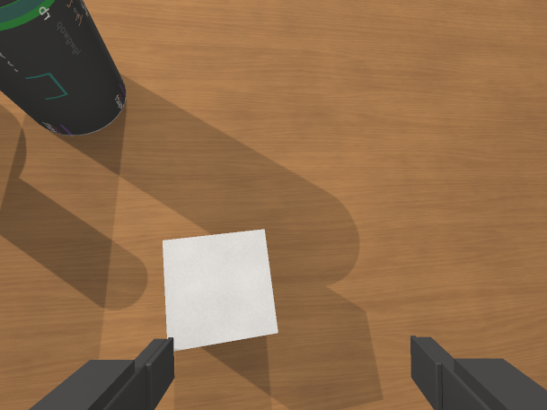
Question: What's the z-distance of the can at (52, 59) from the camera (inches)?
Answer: 6.0 inches

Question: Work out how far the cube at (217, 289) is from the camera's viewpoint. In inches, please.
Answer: 6.1 inches

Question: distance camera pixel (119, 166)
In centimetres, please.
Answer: 21.6 centimetres

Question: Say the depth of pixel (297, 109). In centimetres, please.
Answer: 25.0 centimetres

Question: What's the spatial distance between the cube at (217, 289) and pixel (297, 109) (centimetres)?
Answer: 16.2 centimetres

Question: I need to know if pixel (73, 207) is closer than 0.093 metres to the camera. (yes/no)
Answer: No

